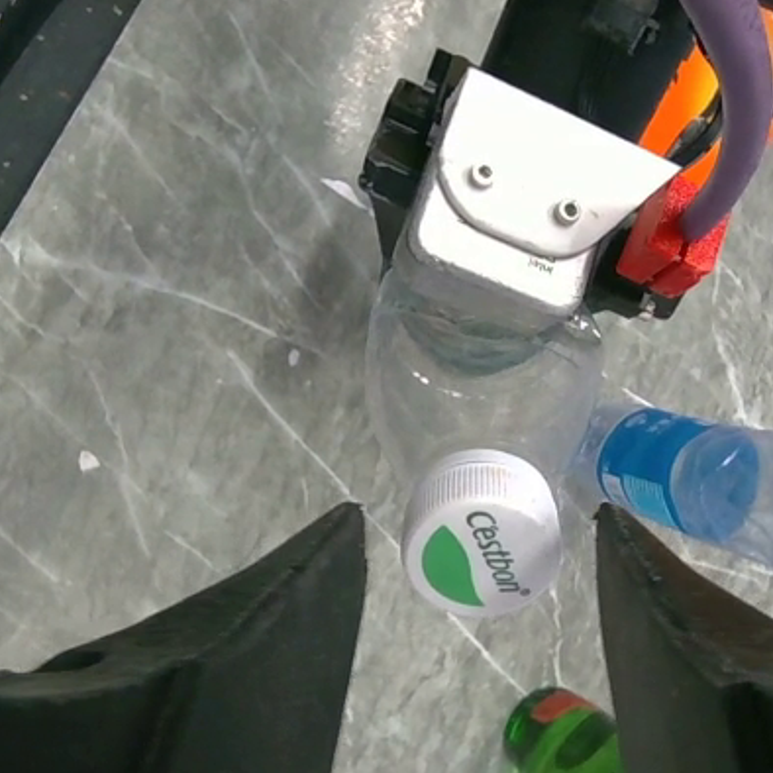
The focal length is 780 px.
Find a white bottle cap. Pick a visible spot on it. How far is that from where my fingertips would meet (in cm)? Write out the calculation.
Where the fingertips would meet: at (477, 523), depth ≈ 14.9 cm
White bottle cap: at (483, 548), depth ≈ 14.9 cm
Forward = object depth − fingertip depth = 14.9 − 14.9 = 0.0 cm
Right of the fingertips ≈ 0.1 cm
Down from the fingertips ≈ 0.5 cm
Straight-line distance = √(forward² + right² + down²) = √(0.0² + 0.1² + 0.5²) = 0.5 cm
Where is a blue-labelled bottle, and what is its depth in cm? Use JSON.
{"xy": [762, 495], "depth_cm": 35.5}
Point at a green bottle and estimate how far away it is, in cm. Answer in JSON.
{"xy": [558, 736], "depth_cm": 46.9}
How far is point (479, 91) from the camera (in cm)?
16.2
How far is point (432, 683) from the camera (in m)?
0.470
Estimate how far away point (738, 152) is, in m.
0.124
